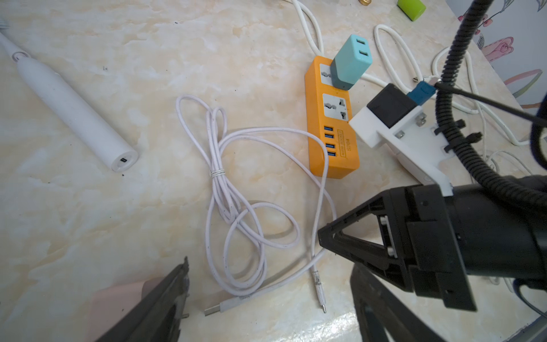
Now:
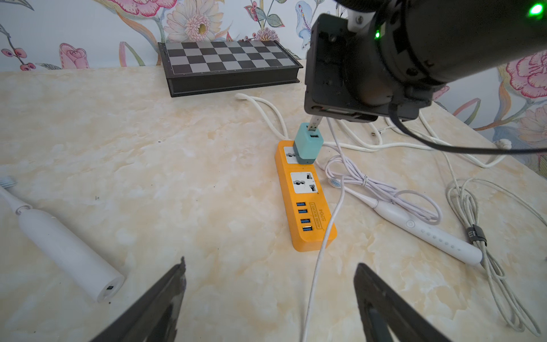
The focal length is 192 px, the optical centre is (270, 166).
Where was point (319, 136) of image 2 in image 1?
[368, 55]
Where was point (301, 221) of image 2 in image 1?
[325, 144]
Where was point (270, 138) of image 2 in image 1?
[303, 54]
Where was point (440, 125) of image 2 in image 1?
[486, 90]
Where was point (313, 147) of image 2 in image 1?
[356, 68]
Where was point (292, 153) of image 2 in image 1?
[328, 73]
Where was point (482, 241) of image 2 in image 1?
hidden
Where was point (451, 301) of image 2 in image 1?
hidden
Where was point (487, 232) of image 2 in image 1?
hidden
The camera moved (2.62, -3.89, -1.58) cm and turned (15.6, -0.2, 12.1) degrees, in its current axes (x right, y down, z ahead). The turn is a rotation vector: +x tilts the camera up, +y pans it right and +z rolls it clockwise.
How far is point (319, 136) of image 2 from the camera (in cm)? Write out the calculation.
In image 1: (368, 55)
Lens distortion: small, but non-square pixels can throw off triangulation
Depth by eye ≈ 26.8 cm
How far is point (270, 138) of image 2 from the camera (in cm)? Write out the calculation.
In image 1: (303, 54)
Lens distortion: small, but non-square pixels can throw off triangulation
Depth by eye ≈ 36.1 cm
